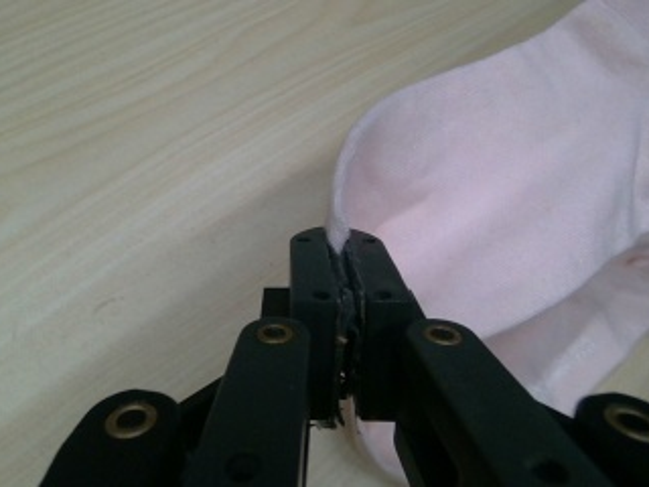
The point at x=153, y=118 sits 0.202 metres from the camera.
Comparing the point at x=207, y=374 and the point at x=11, y=74, the more distant object is the point at x=11, y=74.
Comparing the point at x=11, y=35 and the point at x=499, y=224, the more distant object is the point at x=11, y=35.
The depth of the point at x=260, y=238 is 0.189 metres.
The distance between the lens and the point at x=31, y=155 is 0.182 metres.
